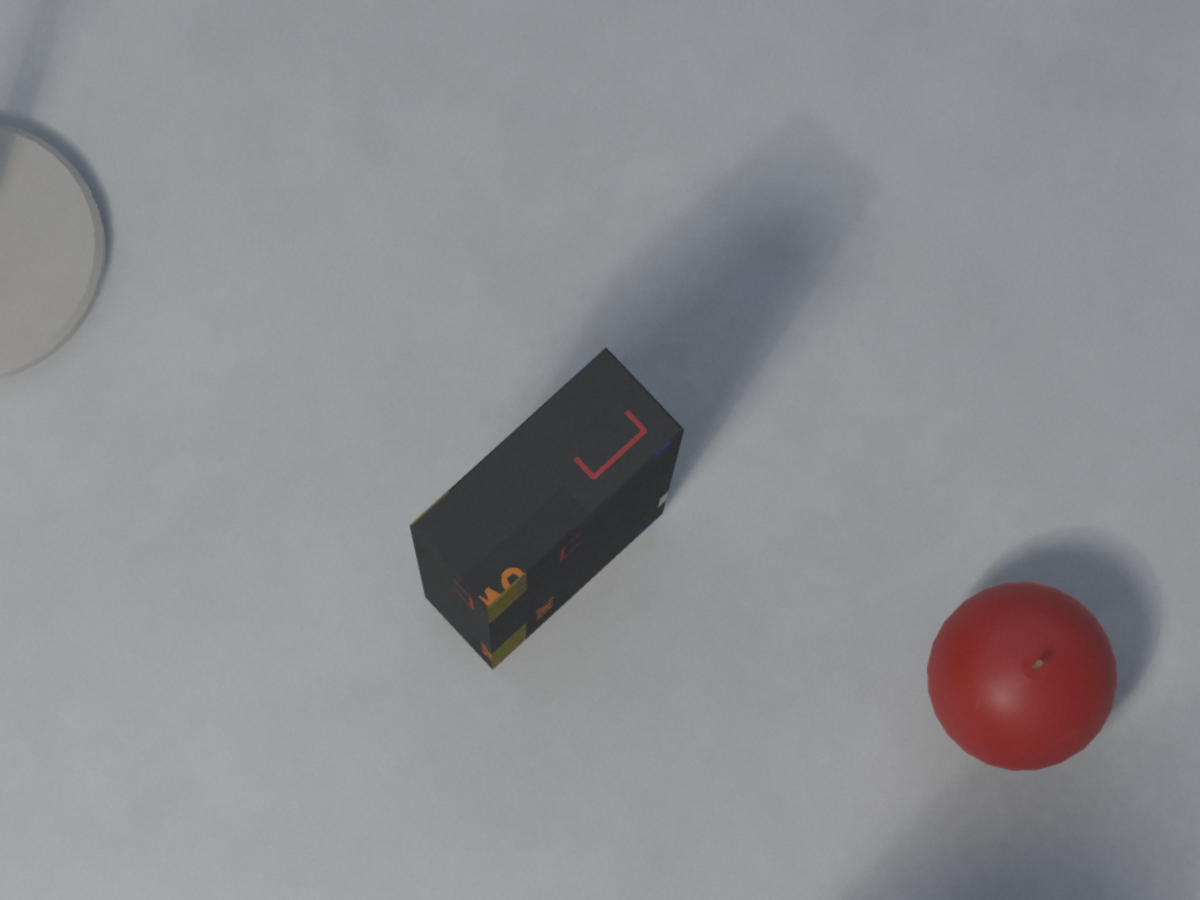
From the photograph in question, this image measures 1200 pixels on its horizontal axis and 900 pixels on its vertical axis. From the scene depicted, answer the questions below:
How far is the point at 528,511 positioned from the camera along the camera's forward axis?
3.688 ft

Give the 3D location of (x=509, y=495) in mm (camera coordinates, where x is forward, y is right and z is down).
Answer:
(1125, -31, 16)

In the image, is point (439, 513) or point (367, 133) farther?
point (367, 133)

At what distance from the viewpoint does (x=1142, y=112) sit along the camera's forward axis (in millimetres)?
1344

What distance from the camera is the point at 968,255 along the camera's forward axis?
4.367ft

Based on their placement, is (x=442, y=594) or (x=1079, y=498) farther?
(x=1079, y=498)

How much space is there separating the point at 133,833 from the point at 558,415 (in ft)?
0.91

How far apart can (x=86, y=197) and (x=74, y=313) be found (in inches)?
1.89

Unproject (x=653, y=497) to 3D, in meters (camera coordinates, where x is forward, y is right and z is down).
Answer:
(1.233, 0.020, 0.018)

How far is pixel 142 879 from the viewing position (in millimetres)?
1278

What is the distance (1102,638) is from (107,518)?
0.40 m

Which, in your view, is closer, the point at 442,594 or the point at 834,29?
the point at 442,594

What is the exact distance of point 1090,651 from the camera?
1241 mm

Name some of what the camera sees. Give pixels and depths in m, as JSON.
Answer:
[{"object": "box", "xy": [547, 508], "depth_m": 1.124}]

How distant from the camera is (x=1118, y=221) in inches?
52.57

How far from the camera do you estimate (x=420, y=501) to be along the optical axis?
4.290 ft

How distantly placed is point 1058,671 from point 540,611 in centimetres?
19.8

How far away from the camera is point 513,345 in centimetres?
132.0
